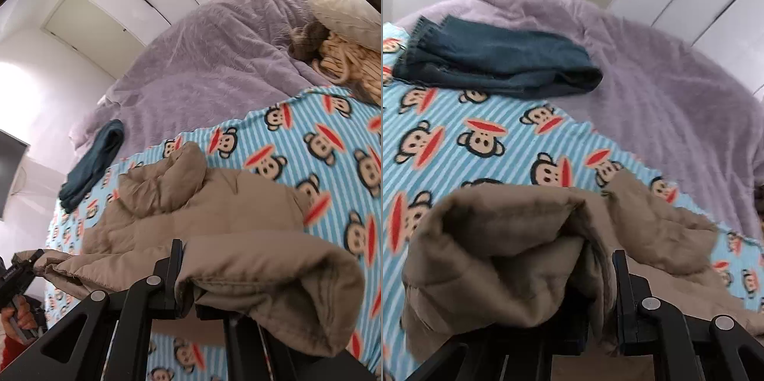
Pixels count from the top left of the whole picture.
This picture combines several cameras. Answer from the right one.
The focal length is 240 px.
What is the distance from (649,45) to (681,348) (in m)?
0.916

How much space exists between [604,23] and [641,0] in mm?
1273

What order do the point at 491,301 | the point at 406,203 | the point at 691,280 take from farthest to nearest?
1. the point at 691,280
2. the point at 406,203
3. the point at 491,301

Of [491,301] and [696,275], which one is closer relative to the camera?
[491,301]

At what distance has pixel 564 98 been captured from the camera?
0.482 m

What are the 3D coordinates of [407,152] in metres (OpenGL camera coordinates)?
(-0.240, 0.055, -0.275)

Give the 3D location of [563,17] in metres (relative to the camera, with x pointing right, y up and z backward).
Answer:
(-0.051, 0.558, -0.617)

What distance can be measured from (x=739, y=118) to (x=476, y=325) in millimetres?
846

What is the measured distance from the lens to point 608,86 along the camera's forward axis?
56.2 centimetres

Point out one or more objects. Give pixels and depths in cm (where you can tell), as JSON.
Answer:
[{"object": "tan quilted jacket", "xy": [509, 253]}, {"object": "folded dark teal garment", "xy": [493, 58], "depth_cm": 39.7}, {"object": "lilac fleece cover", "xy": [677, 89], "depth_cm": 71.8}]

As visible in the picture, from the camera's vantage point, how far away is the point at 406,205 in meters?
0.246

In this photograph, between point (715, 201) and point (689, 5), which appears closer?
point (715, 201)

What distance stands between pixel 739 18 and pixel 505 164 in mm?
2079

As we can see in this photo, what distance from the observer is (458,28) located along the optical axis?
1.269 ft

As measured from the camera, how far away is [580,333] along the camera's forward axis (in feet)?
0.226

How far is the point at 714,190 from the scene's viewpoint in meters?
0.590

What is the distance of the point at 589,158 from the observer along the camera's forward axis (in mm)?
417

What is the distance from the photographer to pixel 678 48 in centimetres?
72.5
